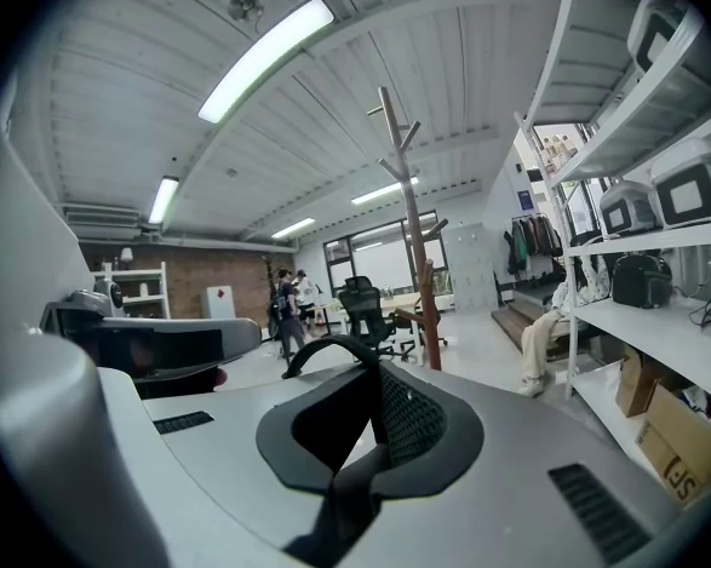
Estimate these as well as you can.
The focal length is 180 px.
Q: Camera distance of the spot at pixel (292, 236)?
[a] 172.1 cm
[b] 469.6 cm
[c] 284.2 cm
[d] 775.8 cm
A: [b] 469.6 cm
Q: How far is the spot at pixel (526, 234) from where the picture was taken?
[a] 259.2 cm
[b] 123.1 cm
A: [a] 259.2 cm
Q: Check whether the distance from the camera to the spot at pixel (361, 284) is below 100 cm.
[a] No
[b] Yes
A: [a] No
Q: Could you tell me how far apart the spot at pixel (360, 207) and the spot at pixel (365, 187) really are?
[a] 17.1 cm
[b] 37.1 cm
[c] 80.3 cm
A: [c] 80.3 cm
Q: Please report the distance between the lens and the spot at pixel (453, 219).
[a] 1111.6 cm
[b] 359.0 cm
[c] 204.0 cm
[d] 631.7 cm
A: [b] 359.0 cm
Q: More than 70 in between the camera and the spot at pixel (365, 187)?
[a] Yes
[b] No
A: [a] Yes
